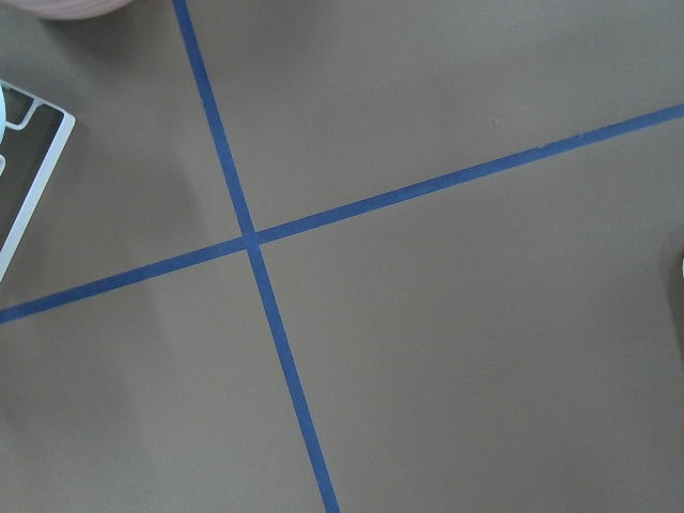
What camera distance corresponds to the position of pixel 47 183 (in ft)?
1.22

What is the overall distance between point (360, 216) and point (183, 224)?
0.441 ft

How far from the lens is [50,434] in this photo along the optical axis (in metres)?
0.37

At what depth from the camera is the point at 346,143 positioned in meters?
0.38

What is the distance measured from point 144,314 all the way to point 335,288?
14.4cm

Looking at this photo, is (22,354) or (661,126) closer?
(22,354)

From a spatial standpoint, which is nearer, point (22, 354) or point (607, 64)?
point (22, 354)

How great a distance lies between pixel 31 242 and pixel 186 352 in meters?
0.14

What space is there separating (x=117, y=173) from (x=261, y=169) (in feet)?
0.35

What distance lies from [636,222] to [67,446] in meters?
0.47

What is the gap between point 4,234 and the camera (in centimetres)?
36.5

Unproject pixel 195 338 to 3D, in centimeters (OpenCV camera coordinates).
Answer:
(-11.1, 5.9, 37.3)

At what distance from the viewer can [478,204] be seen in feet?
1.26

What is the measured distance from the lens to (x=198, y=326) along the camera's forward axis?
1.226 ft

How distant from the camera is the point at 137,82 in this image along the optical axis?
37.6cm

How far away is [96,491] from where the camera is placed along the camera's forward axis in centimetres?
36.7

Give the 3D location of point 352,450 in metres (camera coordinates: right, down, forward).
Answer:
(0.007, 0.145, 0.376)

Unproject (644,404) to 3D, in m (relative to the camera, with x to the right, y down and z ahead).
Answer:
(0.236, 0.113, 0.386)

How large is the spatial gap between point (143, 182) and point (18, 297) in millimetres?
126

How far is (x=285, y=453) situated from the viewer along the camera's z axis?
1.226 feet
